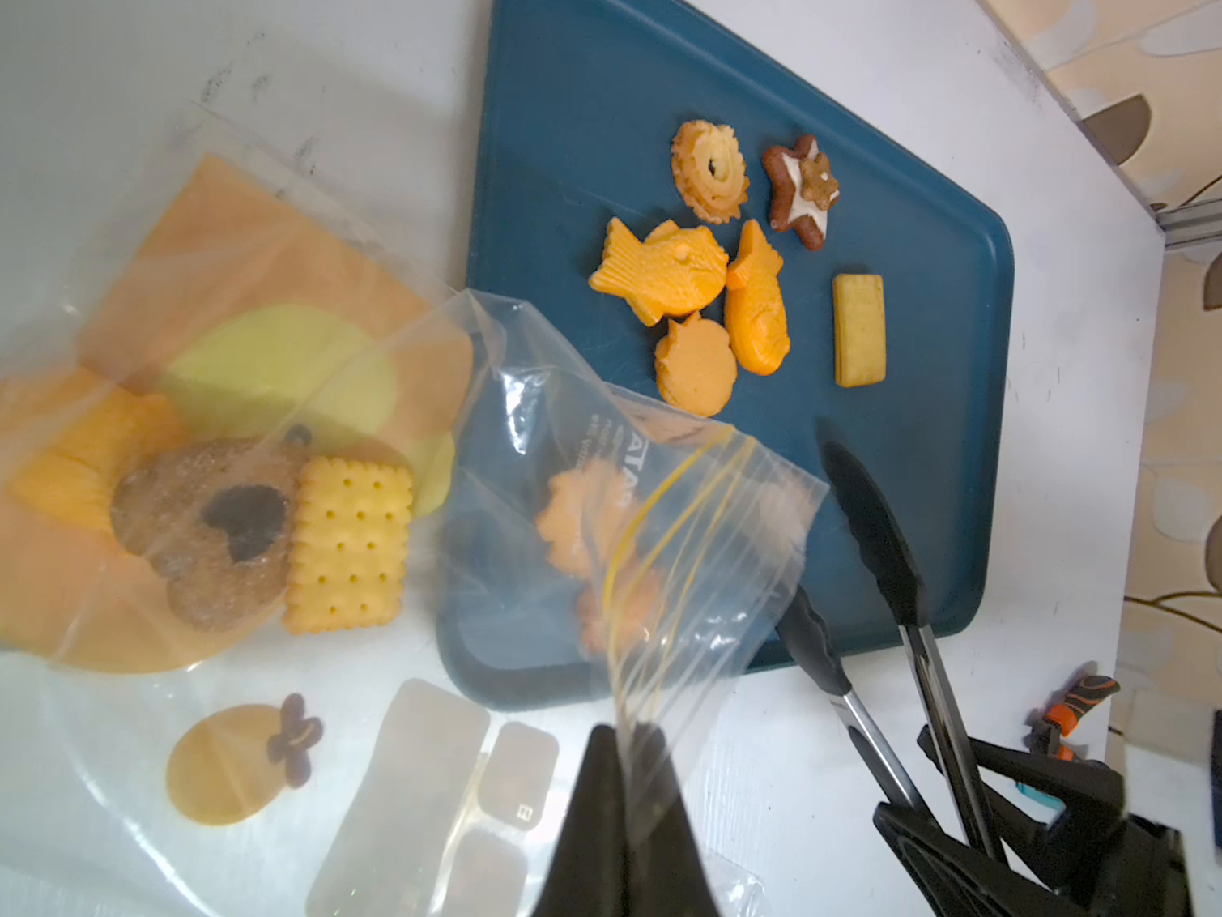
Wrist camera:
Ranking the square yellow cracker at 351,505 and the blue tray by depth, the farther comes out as the blue tray.
